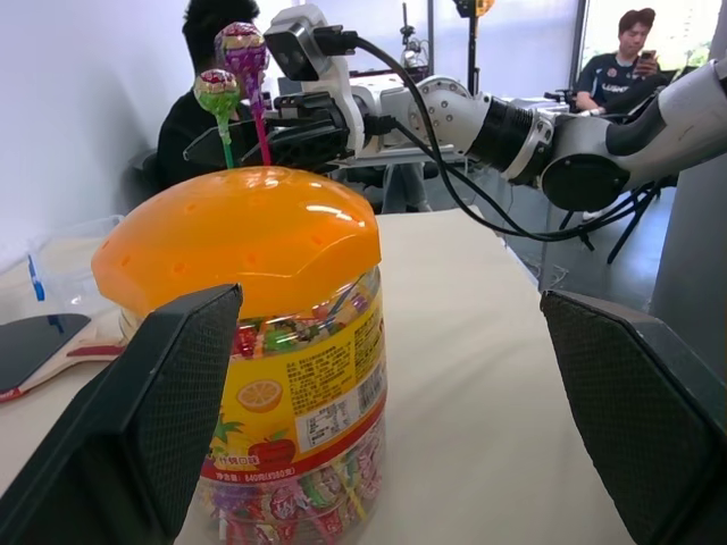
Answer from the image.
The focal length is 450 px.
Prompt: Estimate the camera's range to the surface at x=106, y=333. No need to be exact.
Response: 46 cm

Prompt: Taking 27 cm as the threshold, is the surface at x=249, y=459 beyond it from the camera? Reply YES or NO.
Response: NO

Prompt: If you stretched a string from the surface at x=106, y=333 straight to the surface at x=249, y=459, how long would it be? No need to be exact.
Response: 33 cm

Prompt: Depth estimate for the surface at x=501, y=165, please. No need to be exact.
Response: 39 cm

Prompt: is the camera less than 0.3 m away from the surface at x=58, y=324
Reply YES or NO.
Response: NO

